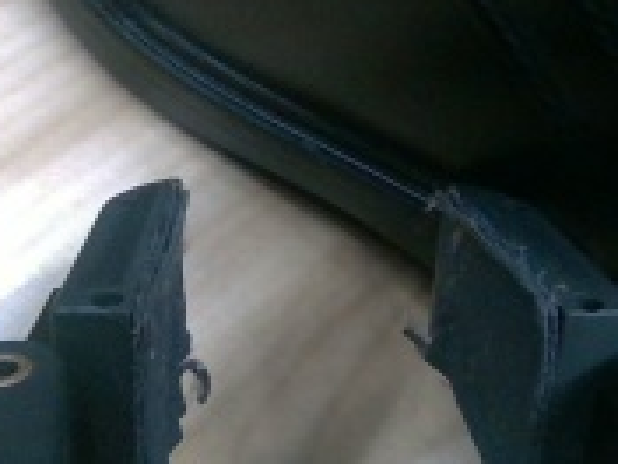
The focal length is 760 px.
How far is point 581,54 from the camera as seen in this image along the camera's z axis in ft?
0.251

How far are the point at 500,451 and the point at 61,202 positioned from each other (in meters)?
0.082

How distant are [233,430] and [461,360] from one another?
0.041 metres

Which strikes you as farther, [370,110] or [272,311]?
[272,311]

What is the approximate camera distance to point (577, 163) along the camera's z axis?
0.085 m

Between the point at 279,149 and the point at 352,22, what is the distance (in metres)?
0.026

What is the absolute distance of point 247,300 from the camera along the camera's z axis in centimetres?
12.7

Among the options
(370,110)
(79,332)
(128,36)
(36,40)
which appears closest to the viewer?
(79,332)

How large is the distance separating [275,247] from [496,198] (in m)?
0.047

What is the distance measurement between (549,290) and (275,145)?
0.050m

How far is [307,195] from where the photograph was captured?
0.138m

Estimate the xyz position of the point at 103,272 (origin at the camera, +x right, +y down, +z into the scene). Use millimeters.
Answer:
(-21, 4, 77)

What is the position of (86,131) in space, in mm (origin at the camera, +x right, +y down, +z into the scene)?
(-41, -18, 135)

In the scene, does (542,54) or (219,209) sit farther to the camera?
(219,209)

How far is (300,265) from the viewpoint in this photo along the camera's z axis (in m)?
0.131

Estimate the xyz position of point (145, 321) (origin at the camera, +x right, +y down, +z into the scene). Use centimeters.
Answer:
(-1.6, 0.9, 7.5)

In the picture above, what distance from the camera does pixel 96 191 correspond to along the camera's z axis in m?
0.130

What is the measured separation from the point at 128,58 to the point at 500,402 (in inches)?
3.22

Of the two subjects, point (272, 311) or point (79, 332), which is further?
point (272, 311)

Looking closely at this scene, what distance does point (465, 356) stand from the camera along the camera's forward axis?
0.092 meters

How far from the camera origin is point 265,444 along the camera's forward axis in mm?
117

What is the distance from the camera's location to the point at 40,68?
0.140 meters

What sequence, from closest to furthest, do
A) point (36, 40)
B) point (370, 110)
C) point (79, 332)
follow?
point (79, 332) < point (370, 110) < point (36, 40)
